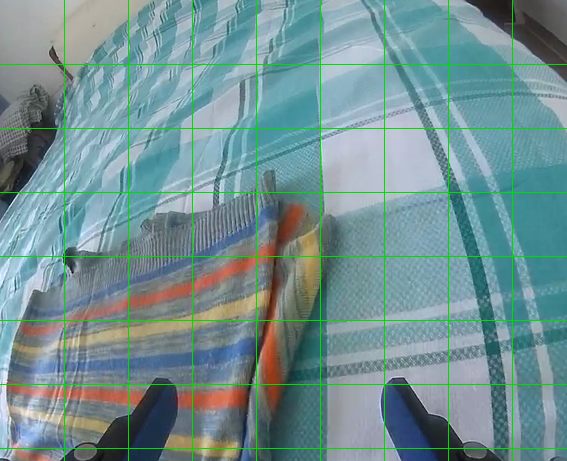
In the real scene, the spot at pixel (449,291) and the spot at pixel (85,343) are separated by 287mm, point to point.
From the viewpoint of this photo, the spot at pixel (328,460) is 121mm away.
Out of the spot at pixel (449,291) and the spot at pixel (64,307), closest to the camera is the spot at pixel (449,291).
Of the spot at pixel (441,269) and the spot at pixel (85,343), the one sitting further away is the spot at pixel (85,343).
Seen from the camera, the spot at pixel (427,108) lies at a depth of 212mm.
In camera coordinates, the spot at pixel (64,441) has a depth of 198mm.
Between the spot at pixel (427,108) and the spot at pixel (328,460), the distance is 226mm.
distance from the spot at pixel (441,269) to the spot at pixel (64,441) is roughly 312mm
